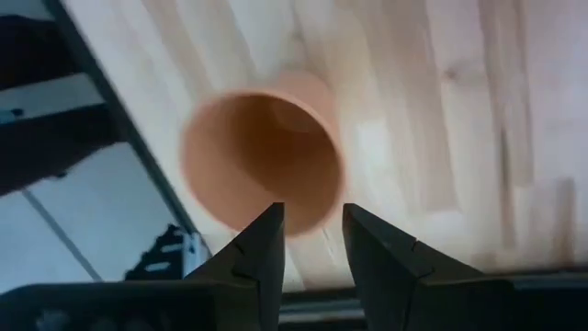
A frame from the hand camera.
<question>Please identify which of the spot at (480, 249) and the spot at (222, 180) is nearest the camera.</question>
<answer>spot at (222, 180)</answer>
<question>depth of the spot at (501, 301)
Give it in centimeters. Roughly is fine. Just the number.</question>
<answer>4</answer>
<question>Work out how far the spot at (562, 39) is from the camera's viewpoint. Give it in centimeters. Roughly is fine. Just the number.</question>
<answer>20</answer>
